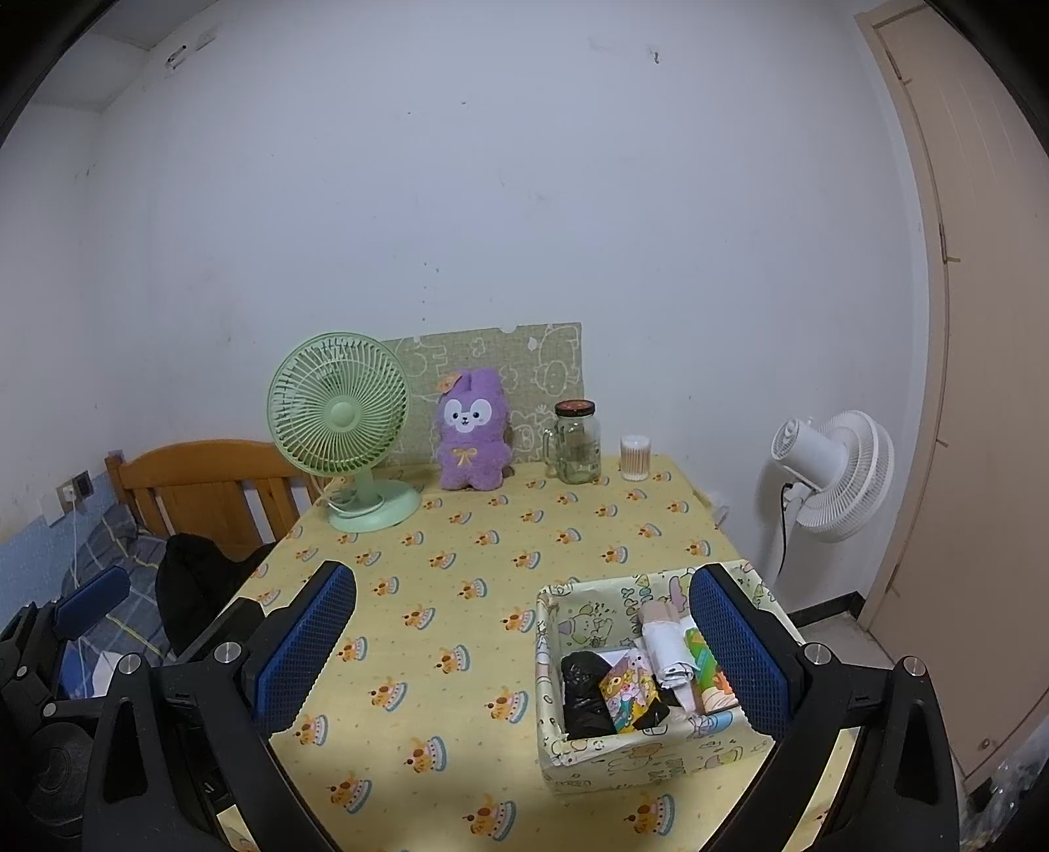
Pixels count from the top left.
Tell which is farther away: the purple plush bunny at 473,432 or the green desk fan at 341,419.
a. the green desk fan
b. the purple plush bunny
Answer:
b
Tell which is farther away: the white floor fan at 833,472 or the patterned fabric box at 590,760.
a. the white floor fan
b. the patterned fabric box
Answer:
a
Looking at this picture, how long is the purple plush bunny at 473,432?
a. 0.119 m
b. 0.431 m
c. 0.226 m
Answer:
c
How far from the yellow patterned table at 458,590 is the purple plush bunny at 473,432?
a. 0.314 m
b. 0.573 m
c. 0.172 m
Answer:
a
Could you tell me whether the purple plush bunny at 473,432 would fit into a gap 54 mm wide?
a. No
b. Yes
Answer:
a
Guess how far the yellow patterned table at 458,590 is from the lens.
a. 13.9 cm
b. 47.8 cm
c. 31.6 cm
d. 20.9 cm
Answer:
b
